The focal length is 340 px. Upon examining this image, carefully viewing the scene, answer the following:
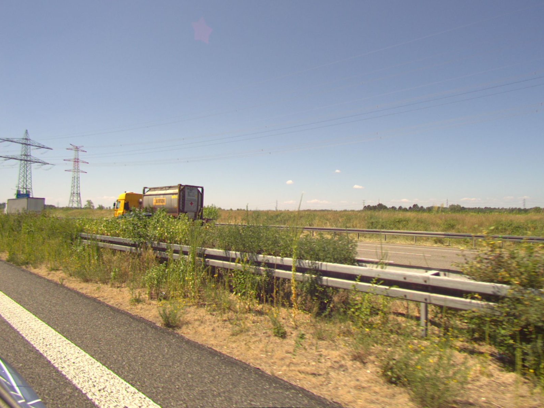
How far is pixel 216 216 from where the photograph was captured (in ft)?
94.3

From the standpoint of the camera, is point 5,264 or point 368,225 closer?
point 5,264

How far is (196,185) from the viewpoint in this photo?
27.2m

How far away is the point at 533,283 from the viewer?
2976 millimetres

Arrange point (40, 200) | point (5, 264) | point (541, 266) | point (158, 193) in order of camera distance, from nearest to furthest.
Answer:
point (541, 266)
point (5, 264)
point (158, 193)
point (40, 200)

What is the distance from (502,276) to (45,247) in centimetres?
1096

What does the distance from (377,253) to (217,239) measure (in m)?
3.23

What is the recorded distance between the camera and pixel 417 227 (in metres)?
24.8

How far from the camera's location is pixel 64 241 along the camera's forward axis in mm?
9607

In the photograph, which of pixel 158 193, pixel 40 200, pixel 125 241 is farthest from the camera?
pixel 40 200

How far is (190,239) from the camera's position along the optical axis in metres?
6.93

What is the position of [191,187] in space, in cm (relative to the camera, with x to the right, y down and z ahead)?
(-667, -133, 2822)

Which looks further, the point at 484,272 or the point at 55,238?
the point at 55,238

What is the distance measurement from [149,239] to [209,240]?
1.35m

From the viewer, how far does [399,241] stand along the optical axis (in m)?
23.6

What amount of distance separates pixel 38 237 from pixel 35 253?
1606 mm

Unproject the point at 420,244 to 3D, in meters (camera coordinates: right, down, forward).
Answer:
(9.23, 2.46, 20.95)

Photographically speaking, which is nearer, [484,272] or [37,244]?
[484,272]

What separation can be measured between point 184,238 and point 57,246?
5003 millimetres

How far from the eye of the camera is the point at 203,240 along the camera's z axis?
23.4 feet

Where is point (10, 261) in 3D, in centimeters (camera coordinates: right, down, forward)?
(-720, 154, 943)

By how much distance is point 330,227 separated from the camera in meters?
29.4

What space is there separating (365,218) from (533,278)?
25.6 m
